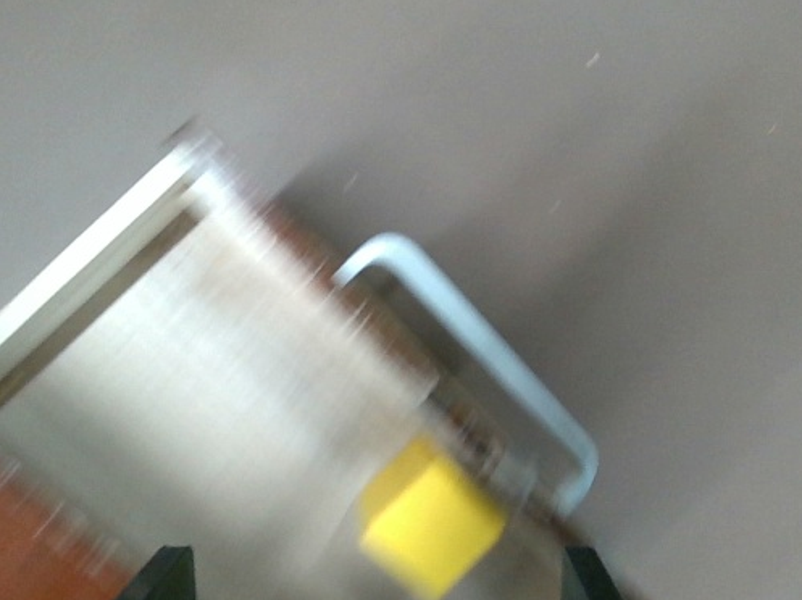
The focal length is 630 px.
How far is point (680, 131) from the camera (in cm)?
45.0
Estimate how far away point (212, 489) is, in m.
0.312
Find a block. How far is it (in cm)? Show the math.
Pixel: (430, 521)
Endpoints: (379, 476), (470, 567)
Size in pixels = sqrt((470 - 379)^2 + (567 - 476)^2) = 129 px
Physical size: about 6.1 cm
Distance = focal length * physical size / size in pixels = 630 * 6.1 / 129 = 29.8 cm
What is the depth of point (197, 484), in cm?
31.0
